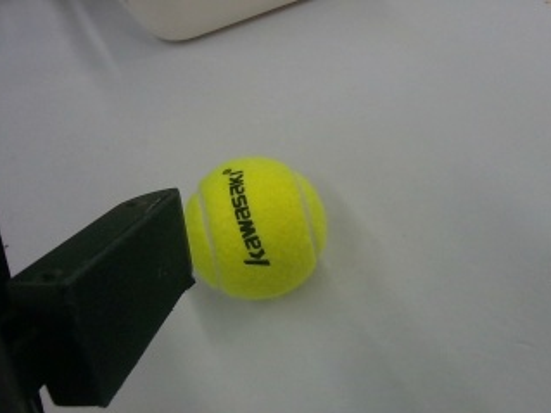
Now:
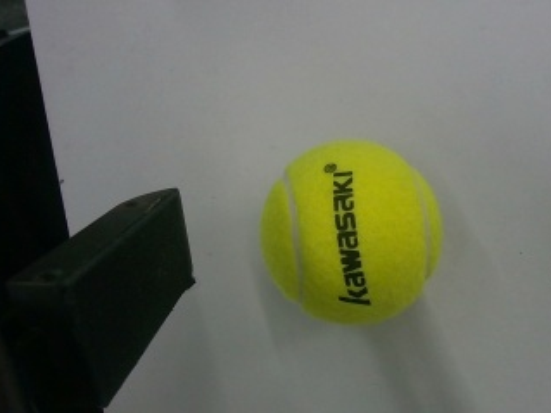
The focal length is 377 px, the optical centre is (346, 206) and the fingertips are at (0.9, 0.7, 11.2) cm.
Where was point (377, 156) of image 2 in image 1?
[262, 160]
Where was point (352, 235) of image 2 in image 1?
[245, 209]
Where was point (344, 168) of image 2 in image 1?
[237, 169]
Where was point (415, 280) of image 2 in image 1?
[301, 242]
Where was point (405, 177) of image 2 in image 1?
[282, 171]
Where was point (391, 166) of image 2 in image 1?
[272, 165]
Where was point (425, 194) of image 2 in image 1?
[302, 183]
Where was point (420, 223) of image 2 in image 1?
[297, 198]
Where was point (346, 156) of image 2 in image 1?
[238, 162]
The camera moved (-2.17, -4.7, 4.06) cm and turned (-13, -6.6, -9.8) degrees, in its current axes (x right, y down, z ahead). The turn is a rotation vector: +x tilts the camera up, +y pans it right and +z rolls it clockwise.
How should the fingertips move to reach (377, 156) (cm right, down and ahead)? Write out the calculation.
In image 1: (262, 160)
Lens distortion: small
Without the rotation = (262, 160) rotated by (13, 6.6, 9.8) degrees = (320, 60)
Parallax in y = 60 − 156 = -96 px
Pixels from centre = 60 − 206 = -146 px
Depth = (focal length × move down − pixels from centre × move ahead) ÷ parallax = (377 × (-4.7) − (-146) × 4.06) ÷ (-96) = (-1771.9 − (-592.76)) ÷ (-96) = -1179.14 ÷ (-96) = 12.3 cm
Right of the camera = (x − centre x) × depth ÷ focal length = (377 − 346) × 12.3 ÷ 377 = 1.0 cm
Down from the camera = (y − centre y) × depth ÷ focal length = (156 − 206) × 12.3 ÷ 377 = -1.6 cm
From the fingertips = (right, down, depth) − fingertips = (1.0, -1.6, 12.3) − (0.9, 0.7, 11.2) = (0.1, -2.3, 1.1) cm
Between the fingers? no
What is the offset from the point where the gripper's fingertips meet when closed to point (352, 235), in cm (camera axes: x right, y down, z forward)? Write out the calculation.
In image 1: (245, 209)
Lens distortion: small
Without the rotation = (245, 209) rotated by (13, 6.6, 9.8) degrees = (296, 110)
Parallax in y = 110 − 235 = -125 px
Pixels from centre = 110 − 206 = -96 px
Depth = (focal length × move down − pixels from centre × move ahead) ÷ parallax = (377 × (-4.7) − (-96) × 4.06) ÷ (-125) = (-1771.9 − (-389.76)) ÷ (-125) = -1382.14 ÷ (-125) = 11.1 cm
Right of the camera = (x − centre x) × depth ÷ focal length = (352 − 346) × 11.1 ÷ 377 = 0.2 cm
Down from the camera = (y − centre y) × depth ÷ focal length = (235 − 206) × 11.1 ÷ 377 = 0.9 cm
From the fingertips = (right, down, depth) − fingertips = (0.2, 0.9, 11.1) − (0.9, 0.7, 11.2) = (-0.7, 0.2, -0.1) cm
Between the fingers? yes
